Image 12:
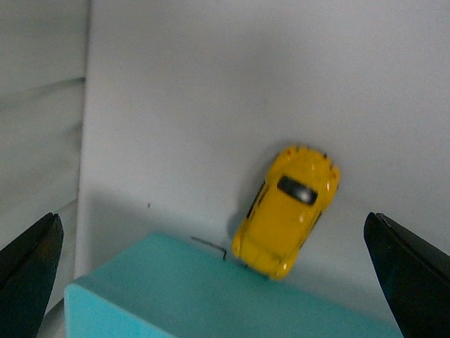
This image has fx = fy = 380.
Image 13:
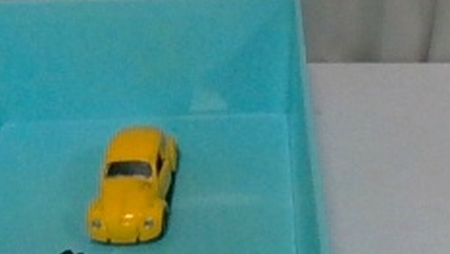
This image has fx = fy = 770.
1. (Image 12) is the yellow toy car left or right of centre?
right
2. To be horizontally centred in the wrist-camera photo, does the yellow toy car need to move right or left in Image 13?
right
